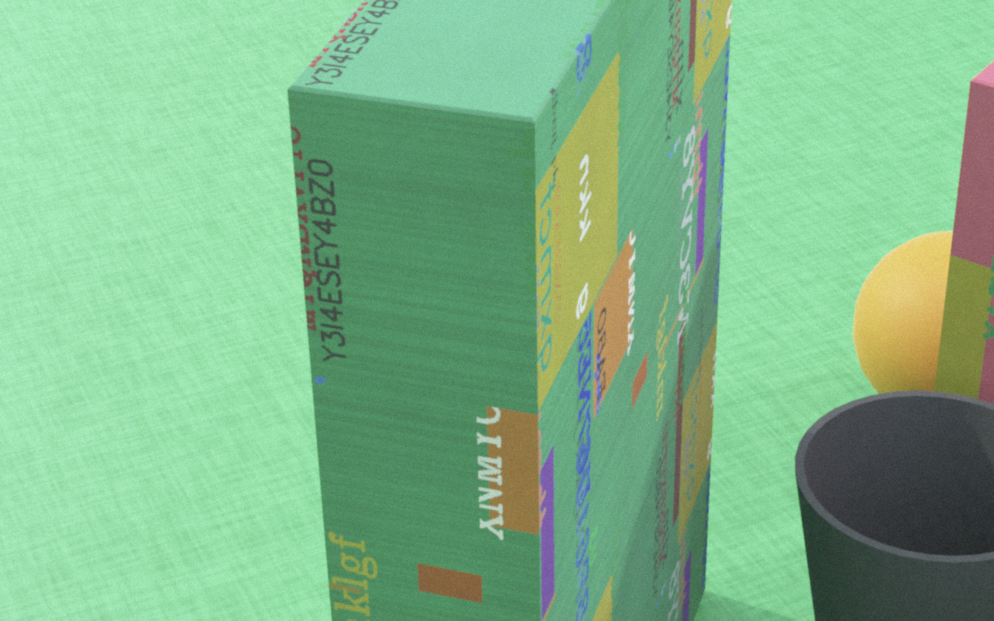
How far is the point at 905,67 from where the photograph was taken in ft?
3.535

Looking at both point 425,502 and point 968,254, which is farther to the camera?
point 968,254

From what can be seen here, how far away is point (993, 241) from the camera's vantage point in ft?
2.249

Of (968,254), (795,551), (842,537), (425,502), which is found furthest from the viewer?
(795,551)

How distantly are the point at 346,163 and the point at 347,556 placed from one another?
0.111 m

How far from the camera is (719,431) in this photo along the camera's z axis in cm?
82.4

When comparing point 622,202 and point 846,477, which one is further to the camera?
point 846,477

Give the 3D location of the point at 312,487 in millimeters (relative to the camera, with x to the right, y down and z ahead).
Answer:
(-70, 67, 800)

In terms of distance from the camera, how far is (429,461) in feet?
1.605

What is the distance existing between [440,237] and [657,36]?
10.7 cm

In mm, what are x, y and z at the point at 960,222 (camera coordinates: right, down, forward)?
(151, -29, 690)

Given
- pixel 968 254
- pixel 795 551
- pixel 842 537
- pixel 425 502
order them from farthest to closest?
pixel 795 551 → pixel 968 254 → pixel 842 537 → pixel 425 502

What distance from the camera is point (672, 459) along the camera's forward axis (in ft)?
2.110

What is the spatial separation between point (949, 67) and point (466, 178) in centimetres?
68.2

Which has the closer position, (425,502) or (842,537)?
(425,502)

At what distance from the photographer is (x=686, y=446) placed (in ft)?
2.177

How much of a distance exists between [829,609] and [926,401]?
0.079 m

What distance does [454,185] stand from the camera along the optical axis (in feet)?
1.461

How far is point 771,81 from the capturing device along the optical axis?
1067 mm

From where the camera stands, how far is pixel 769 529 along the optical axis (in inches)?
30.50

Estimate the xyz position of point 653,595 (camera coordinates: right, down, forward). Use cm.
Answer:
(4.8, 8.7, 64.8)

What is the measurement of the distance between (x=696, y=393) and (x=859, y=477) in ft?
0.261

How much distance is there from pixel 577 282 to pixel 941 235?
1.169 feet
